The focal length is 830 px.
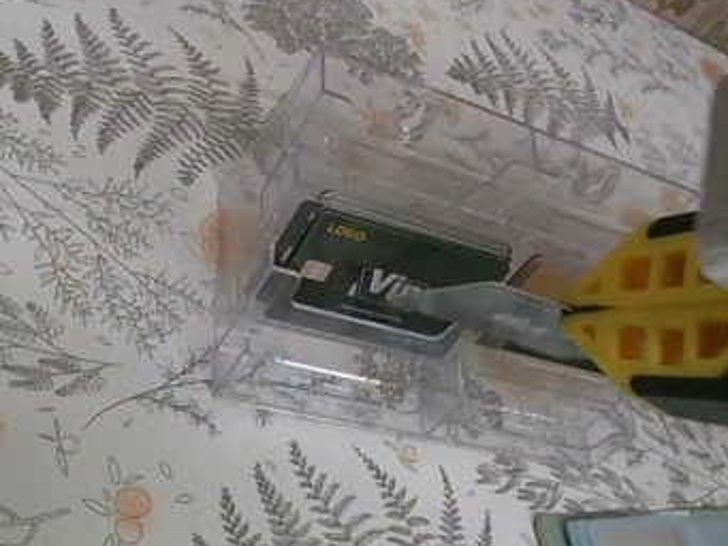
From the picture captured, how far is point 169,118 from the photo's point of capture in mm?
385

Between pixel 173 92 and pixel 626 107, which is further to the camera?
pixel 626 107

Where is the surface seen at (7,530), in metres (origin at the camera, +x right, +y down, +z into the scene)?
(-0.115, 0.083, 0.256)

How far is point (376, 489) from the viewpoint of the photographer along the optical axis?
1.119ft

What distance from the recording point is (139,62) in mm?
392

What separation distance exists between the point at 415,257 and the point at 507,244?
1.59 inches

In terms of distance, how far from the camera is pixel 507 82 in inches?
21.93

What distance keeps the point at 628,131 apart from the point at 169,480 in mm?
439

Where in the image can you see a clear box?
(402, 146)

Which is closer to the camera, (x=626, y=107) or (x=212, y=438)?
(x=212, y=438)

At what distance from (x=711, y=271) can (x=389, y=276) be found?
18.0 cm

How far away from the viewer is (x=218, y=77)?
416 millimetres

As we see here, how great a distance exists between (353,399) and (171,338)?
0.274ft

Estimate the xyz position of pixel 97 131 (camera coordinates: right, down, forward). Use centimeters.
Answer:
(-11.8, -6.3, 35.8)

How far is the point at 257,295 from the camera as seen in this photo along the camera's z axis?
0.313 metres

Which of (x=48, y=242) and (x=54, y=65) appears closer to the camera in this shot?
(x=48, y=242)

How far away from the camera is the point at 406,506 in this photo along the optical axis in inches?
13.56

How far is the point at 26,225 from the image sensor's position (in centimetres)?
31.6
